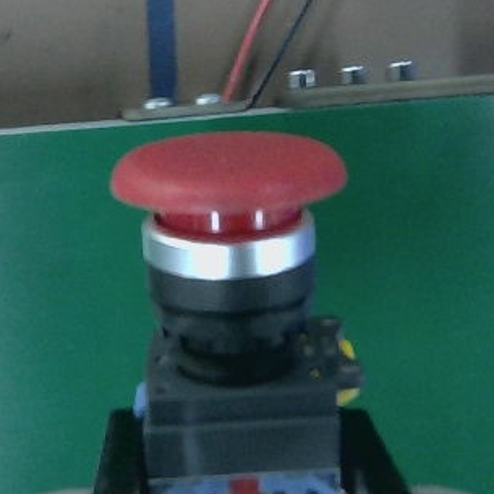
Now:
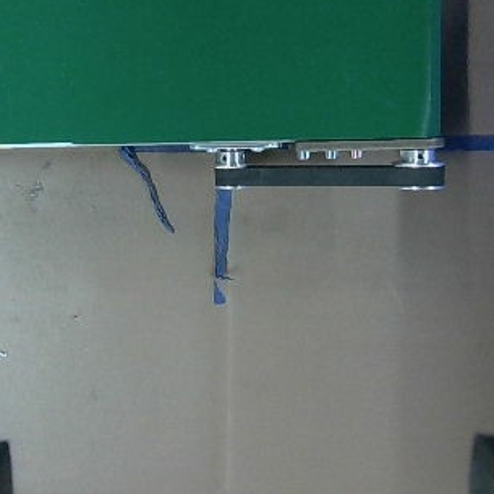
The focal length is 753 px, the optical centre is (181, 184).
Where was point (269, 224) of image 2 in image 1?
out of view
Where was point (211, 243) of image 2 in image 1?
out of view
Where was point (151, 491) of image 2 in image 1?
out of view
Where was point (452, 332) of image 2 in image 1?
out of view
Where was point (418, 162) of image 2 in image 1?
out of view
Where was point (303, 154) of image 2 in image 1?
out of view
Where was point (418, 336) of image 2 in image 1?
out of view
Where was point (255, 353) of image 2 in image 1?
out of view
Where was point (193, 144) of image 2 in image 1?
out of view
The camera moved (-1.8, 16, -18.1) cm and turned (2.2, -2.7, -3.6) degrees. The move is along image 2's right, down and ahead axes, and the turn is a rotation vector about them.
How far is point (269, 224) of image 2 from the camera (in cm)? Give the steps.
Same point in image 1: out of view, so can't triangulate
Depth ≈ 47.5 cm
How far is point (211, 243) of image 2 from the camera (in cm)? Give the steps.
Same point in image 1: out of view, so can't triangulate
Depth ≈ 47.6 cm
